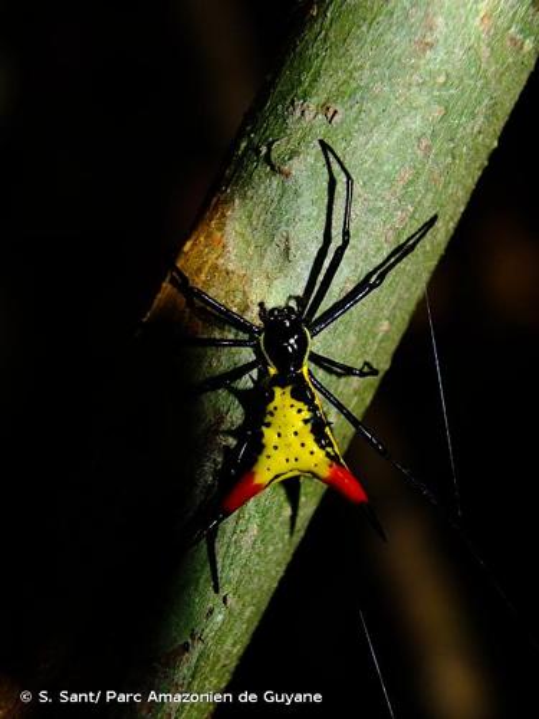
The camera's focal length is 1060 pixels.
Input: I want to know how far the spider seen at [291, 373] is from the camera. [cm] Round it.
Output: 7
